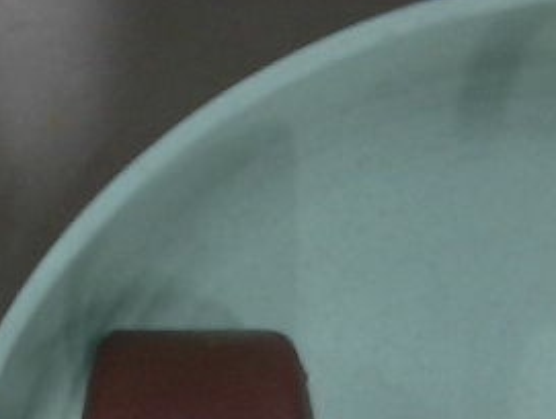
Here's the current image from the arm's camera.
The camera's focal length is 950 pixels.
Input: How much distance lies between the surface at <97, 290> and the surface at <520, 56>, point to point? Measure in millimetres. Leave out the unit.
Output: 73
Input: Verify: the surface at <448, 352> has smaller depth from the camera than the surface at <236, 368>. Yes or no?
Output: no
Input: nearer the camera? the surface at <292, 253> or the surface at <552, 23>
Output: surface at <552, 23>
